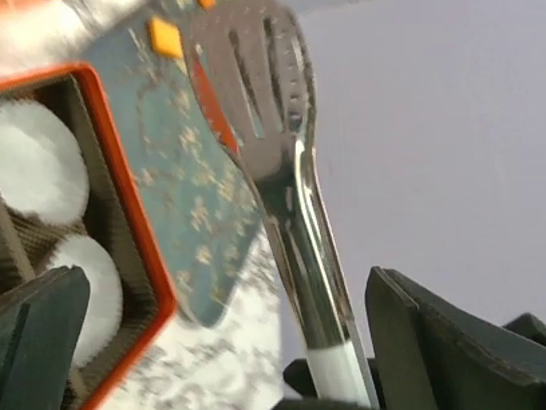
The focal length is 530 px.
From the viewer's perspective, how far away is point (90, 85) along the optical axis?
1.159 feet

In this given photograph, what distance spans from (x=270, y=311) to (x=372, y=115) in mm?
333

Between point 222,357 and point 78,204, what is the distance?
0.293 metres

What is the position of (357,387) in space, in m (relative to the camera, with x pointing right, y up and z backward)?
(0.035, -0.076, -0.219)

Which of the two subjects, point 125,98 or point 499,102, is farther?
point 499,102

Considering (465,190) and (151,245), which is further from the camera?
(465,190)

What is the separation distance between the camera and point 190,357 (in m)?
0.531

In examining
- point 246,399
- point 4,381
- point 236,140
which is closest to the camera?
point 4,381

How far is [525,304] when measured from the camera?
0.688m

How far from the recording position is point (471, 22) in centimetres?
78.0

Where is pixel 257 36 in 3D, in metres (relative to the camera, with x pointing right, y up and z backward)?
(-0.006, 0.064, -0.201)

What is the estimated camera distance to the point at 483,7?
777mm

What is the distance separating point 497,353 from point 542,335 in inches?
6.94

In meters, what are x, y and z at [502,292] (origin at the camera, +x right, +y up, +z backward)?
(0.301, -0.115, -0.699)

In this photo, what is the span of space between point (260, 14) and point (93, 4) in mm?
307

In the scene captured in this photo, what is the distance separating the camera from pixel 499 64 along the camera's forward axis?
29.69 inches

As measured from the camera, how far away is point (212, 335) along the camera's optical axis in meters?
0.574

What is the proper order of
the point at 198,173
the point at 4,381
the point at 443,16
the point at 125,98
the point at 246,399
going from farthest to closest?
the point at 443,16 > the point at 246,399 > the point at 198,173 > the point at 125,98 > the point at 4,381

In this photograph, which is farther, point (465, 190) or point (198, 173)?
point (465, 190)

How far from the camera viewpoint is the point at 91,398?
1.055ft

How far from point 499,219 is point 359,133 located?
0.775ft

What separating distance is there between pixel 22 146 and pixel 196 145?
0.807ft

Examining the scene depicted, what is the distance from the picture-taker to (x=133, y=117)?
1.561 ft
